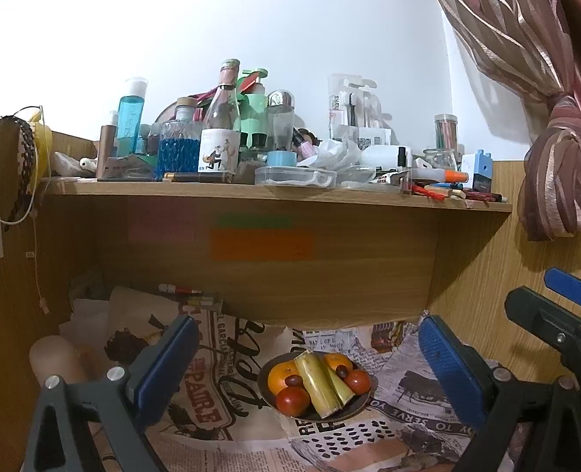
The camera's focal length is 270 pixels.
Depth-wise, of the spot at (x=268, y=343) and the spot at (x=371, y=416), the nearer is the spot at (x=371, y=416).
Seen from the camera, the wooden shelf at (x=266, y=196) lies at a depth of 29 centimetres.
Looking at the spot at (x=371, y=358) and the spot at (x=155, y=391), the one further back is the spot at (x=371, y=358).
